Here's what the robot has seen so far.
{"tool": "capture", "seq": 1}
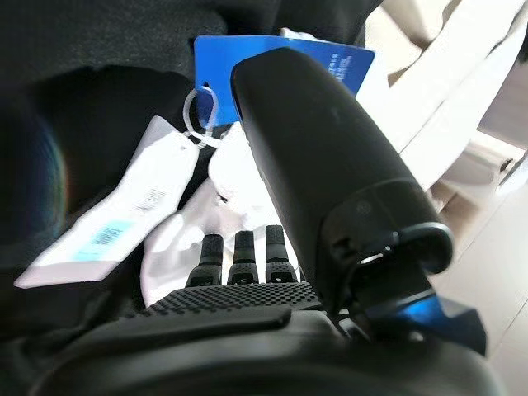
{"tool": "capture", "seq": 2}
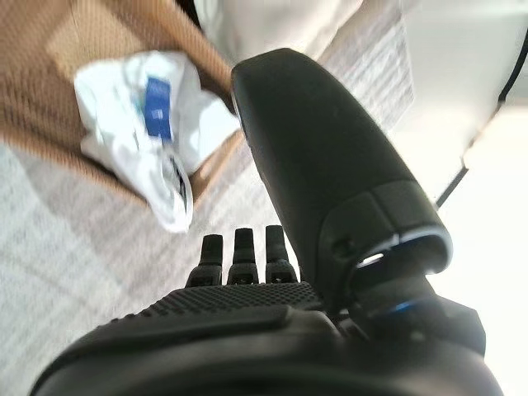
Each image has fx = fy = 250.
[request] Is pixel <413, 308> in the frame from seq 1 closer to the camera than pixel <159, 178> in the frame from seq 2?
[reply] Yes.
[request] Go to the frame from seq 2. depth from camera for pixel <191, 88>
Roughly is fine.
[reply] 54 cm.
